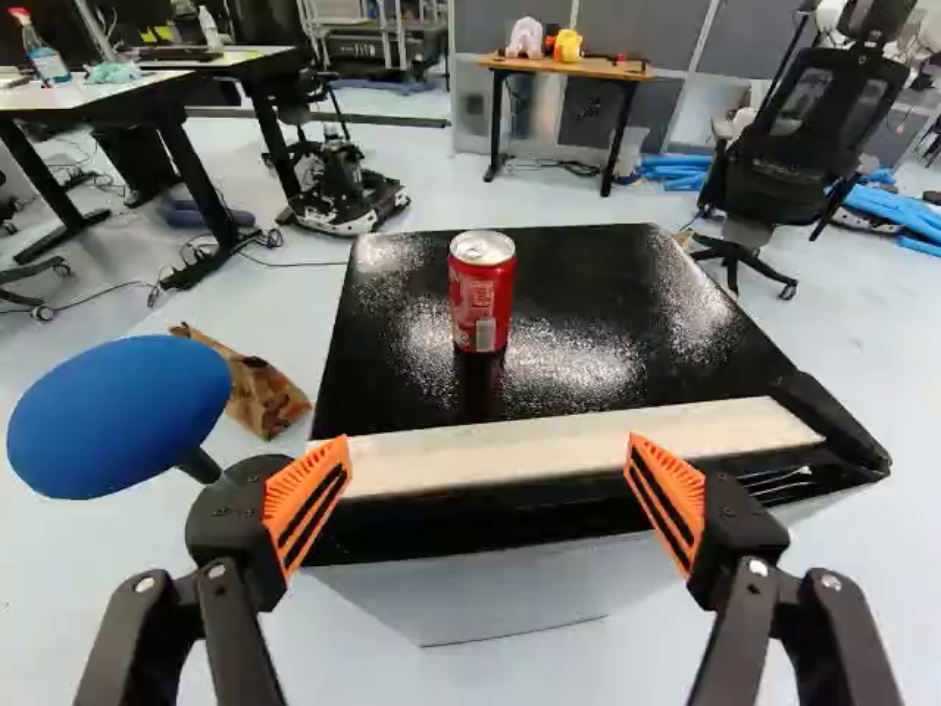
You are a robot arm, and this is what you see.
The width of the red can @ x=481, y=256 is 5 centimeters.
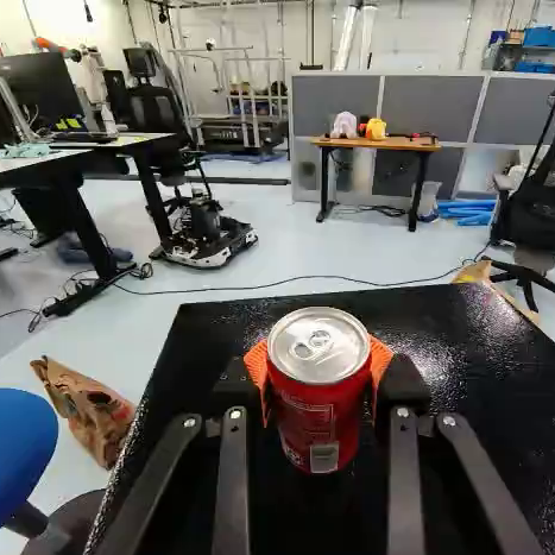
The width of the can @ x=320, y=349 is 5 centimeters.
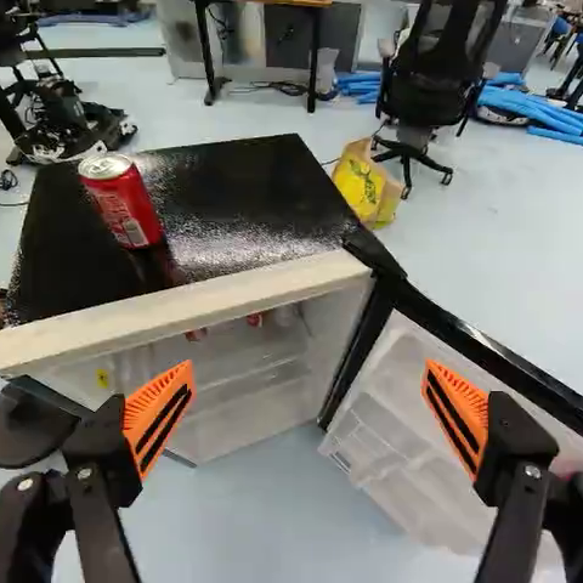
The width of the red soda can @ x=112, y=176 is 6 centimeters.
